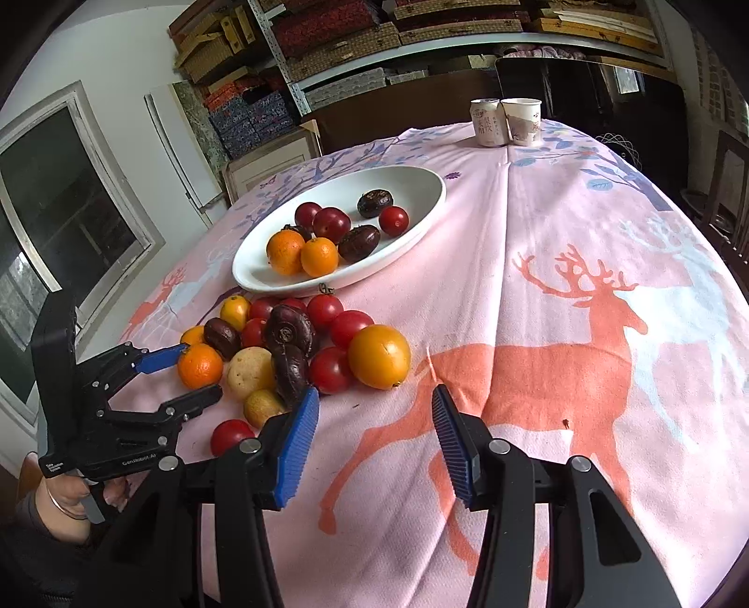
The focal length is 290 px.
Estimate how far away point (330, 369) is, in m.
0.173
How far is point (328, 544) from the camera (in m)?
0.110
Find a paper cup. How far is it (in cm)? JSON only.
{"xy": [524, 112], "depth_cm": 34.2}
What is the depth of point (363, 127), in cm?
112.2
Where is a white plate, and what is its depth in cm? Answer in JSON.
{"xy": [417, 188], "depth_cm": 32.1}
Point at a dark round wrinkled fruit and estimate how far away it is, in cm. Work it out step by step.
Position in the image: (360, 241)
Endpoints: (343, 258), (374, 227)
Size in the image = √((374 − 343)² + (258 − 227)²) = 44 px
Physical size ≈ 4.1 cm
Depth = focal length × physical size ÷ size in the image = 290 × 4.1 ÷ 44 = 27.0 cm
